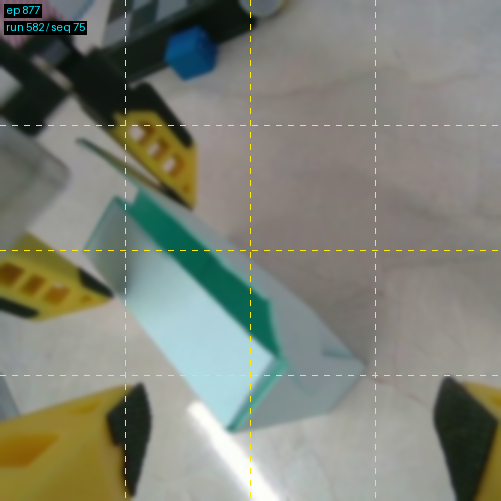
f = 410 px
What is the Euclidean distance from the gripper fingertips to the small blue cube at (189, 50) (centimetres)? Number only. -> 40.3
